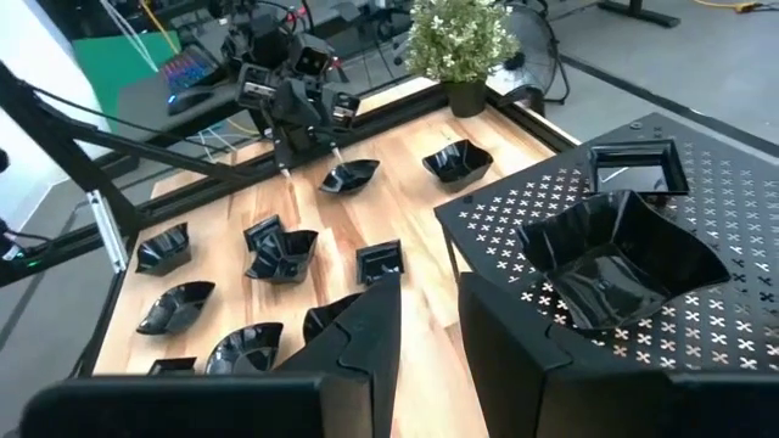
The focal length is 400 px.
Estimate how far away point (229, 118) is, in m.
1.05
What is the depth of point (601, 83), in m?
2.32
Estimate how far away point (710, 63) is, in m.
2.19
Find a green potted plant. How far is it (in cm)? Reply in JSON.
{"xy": [460, 43], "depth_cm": 61.2}
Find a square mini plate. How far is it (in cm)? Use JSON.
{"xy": [637, 166], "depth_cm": 31.3}
